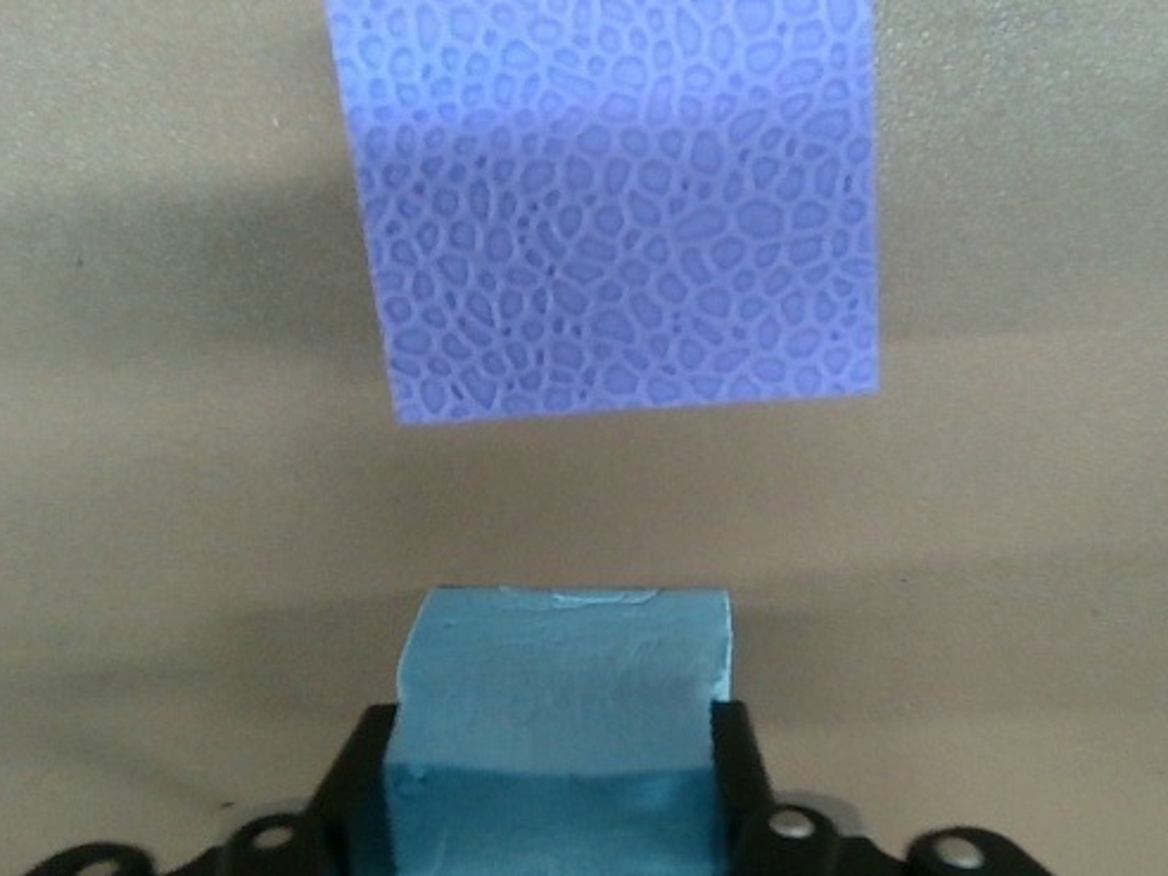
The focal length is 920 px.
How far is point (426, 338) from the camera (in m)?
0.169
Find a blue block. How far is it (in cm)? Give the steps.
Location: (554, 805)
Opposite edges: (388, 792), (715, 804)
Size in pixels = √((715 − 388)² + (804 − 792)²) = 327 px
Actual size ≈ 4.7 cm
Depth = focal length × actual size ÷ size in pixels = 920 × 4.7 ÷ 327 = 13.2 cm
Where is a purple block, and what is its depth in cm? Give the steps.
Location: (606, 70)
Opposite edges: (354, 154), (870, 119)
Size in pixels = √((870 − 354)² + (154 − 119)²) = 517 px
Actual size ≈ 8.8 cm
Depth = focal length × actual size ÷ size in pixels = 920 × 8.8 ÷ 517 = 15.7 cm
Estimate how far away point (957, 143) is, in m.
0.157
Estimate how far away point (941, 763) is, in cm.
19.3
